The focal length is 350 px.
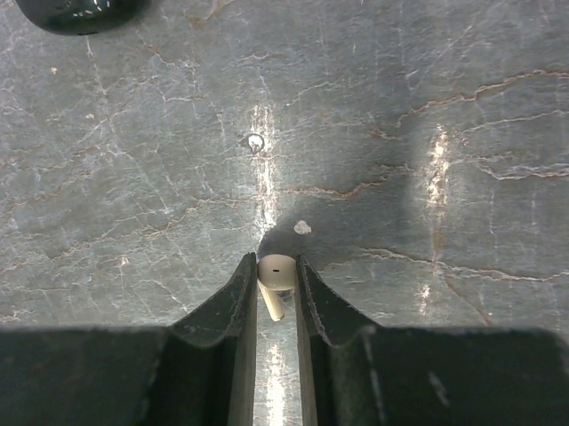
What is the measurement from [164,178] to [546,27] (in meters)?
0.152

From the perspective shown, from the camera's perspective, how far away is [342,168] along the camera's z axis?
13.7cm

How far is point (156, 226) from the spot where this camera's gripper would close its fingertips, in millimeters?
64

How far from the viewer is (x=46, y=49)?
15.8cm

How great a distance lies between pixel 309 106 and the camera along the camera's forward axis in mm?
134

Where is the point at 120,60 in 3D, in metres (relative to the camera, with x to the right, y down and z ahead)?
(-0.070, -0.066, 0.149)

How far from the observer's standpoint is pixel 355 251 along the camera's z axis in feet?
0.477

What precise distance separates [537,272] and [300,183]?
0.096 metres

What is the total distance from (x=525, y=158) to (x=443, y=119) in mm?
31

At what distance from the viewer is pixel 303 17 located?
125 mm

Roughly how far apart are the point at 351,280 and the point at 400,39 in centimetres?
9.5

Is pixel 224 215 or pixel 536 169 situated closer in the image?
pixel 536 169

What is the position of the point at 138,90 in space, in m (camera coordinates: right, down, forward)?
(-0.063, -0.054, 0.151)

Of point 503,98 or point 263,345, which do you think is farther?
point 263,345

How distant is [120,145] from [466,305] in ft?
0.547

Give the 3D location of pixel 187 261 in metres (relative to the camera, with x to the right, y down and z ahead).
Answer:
(-0.047, 0.023, 0.170)

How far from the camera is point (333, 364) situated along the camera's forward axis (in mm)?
47

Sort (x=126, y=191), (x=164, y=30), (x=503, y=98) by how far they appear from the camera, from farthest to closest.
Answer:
1. (x=126, y=191)
2. (x=164, y=30)
3. (x=503, y=98)

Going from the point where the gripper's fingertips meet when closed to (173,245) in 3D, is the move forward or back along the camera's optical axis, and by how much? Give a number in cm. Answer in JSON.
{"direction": "forward", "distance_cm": 2.0}

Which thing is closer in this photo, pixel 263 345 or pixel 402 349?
pixel 402 349

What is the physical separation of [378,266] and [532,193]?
61 mm

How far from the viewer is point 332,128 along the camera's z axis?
13.4cm

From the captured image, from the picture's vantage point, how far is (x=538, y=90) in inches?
4.45

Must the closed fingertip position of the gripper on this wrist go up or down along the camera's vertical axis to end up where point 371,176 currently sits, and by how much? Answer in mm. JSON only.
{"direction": "up", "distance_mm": 35}

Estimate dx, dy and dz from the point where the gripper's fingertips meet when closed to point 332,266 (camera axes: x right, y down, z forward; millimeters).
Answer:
(23, 2, 1)

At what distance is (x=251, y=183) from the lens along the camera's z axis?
14.9cm

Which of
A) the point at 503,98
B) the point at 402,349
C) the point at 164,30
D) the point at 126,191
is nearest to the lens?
the point at 402,349
